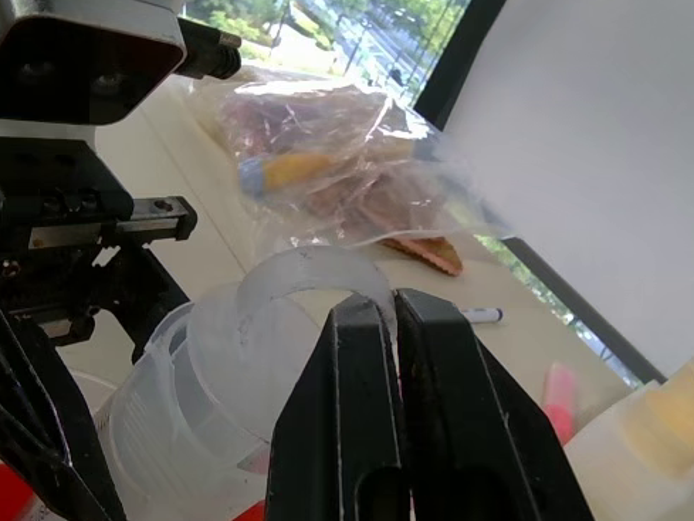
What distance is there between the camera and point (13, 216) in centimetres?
13.1

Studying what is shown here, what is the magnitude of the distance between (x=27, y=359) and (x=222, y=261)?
34.6 cm

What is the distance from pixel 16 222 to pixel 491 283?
0.614 m

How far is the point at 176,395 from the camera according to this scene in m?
0.114

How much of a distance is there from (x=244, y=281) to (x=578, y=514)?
0.078 meters

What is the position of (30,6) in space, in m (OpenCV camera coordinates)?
(-0.059, -0.047, 0.103)

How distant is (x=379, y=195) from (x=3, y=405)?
0.484 m

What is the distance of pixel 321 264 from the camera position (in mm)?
109

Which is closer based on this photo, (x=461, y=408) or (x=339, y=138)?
(x=461, y=408)

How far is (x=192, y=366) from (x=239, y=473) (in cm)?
2.5

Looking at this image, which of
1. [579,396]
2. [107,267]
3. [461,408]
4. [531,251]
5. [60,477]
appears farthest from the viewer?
[531,251]

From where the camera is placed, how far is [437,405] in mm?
65

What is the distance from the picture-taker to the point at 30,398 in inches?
4.72

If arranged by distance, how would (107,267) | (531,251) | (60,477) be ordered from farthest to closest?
1. (531,251)
2. (107,267)
3. (60,477)

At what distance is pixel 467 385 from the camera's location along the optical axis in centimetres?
6.8

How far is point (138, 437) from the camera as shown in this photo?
119 mm

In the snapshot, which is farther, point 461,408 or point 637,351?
point 637,351

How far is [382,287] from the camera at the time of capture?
0.337ft

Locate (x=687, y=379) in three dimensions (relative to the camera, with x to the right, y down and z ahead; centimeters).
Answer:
(25.5, 9.0, 42.5)

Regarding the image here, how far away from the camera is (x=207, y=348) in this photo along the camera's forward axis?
0.113m

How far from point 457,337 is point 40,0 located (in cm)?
9.8

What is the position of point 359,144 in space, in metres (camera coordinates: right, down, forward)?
(0.013, -0.127, 0.624)
